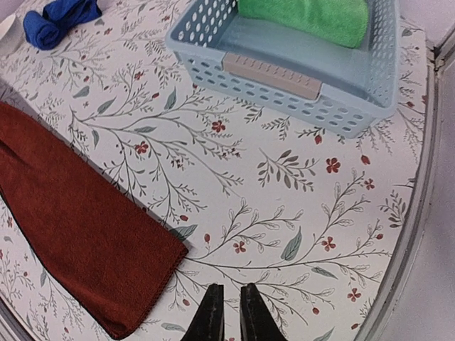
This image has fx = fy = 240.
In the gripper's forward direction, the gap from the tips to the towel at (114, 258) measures 10.5 centimeters.
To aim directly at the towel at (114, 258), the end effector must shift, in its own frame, down.
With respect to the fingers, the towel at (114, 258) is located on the left.
